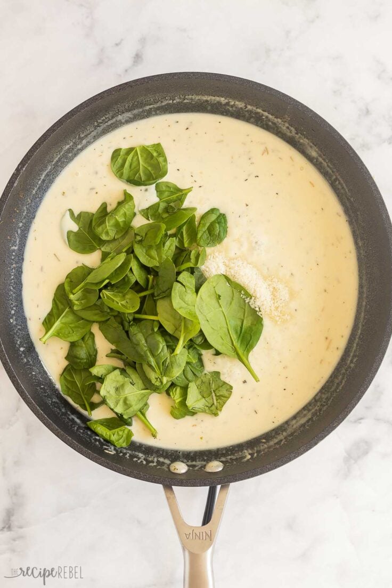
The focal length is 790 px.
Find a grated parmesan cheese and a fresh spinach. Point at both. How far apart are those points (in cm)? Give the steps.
Grated parmesan cheese: pixel (254, 284), depth ≈ 56.4 cm
Fresh spinach: pixel (228, 320), depth ≈ 55.2 cm
Difference across the image ≈ 3.1 cm
Depth difference = 56.4 − 55.2 = 1.2 cm
Straight-line distance = √(difference across the image² + depth difference²) = √(3.1² + 1.2²) = 3.3 cm
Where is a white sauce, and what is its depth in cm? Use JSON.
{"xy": [255, 236], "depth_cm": 57.3}
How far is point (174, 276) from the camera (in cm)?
54.7
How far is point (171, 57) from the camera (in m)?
0.588
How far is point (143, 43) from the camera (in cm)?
58.9
